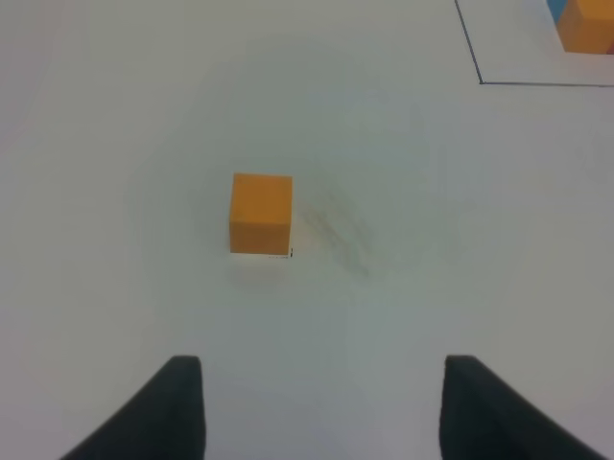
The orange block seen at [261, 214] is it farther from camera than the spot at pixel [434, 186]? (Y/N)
N
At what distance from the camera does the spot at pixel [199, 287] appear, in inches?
15.7in
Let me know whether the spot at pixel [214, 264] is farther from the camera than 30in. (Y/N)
N
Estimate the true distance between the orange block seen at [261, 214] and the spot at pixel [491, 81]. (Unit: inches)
10.7in
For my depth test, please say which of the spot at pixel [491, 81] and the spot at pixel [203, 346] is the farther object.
The spot at pixel [491, 81]
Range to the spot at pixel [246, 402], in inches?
14.1in
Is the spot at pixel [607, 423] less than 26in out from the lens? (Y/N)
Y
